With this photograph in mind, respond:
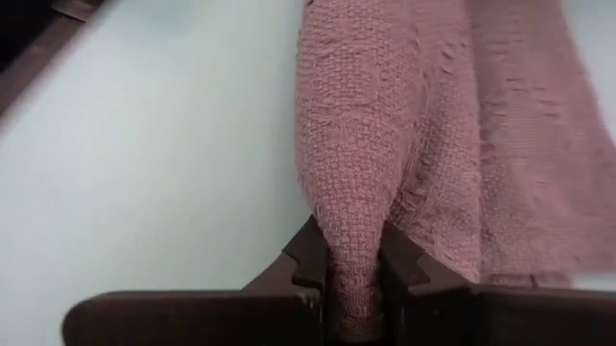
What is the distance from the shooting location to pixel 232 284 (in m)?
0.116

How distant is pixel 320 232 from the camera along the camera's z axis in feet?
0.281

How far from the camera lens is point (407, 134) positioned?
10.9 centimetres

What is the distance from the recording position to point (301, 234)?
3.36 inches

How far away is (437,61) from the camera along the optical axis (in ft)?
0.407

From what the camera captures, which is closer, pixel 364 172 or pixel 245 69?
pixel 364 172

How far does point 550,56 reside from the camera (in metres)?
0.151

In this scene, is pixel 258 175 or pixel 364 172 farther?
pixel 258 175

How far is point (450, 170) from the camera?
119 millimetres

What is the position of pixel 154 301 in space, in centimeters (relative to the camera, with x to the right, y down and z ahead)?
(-1.7, 1.4, 3.4)

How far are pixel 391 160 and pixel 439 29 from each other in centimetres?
6.6

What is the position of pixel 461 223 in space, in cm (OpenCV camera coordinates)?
(5.7, 1.8, 11.6)

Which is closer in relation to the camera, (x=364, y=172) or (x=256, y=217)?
(x=364, y=172)

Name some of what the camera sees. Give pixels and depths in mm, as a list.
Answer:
- towel (366,144): 93 mm

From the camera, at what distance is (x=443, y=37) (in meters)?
0.126

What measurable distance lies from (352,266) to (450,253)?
54 mm

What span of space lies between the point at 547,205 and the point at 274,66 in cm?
13.8

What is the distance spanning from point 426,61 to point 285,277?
100 millimetres
